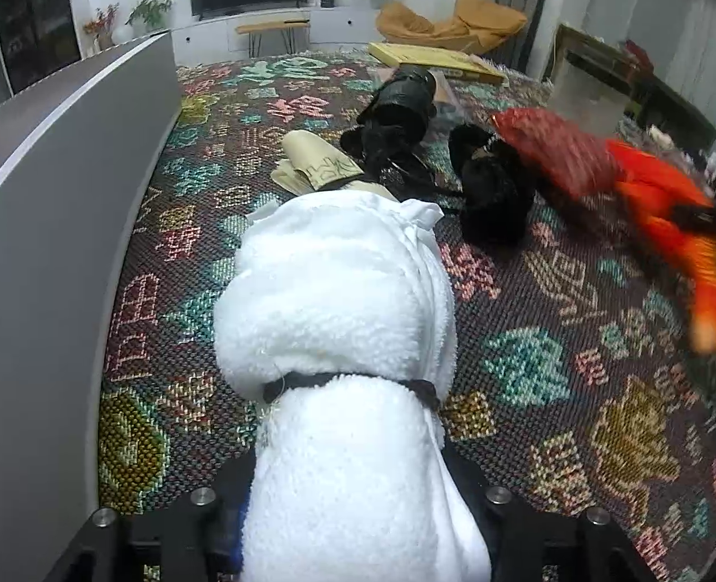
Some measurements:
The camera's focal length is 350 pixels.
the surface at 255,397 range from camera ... 3.7 inches
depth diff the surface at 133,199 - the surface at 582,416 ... 2.2 inches
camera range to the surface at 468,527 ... 2.4 inches
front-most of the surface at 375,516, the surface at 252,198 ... the surface at 375,516
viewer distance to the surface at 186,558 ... 1.8 inches
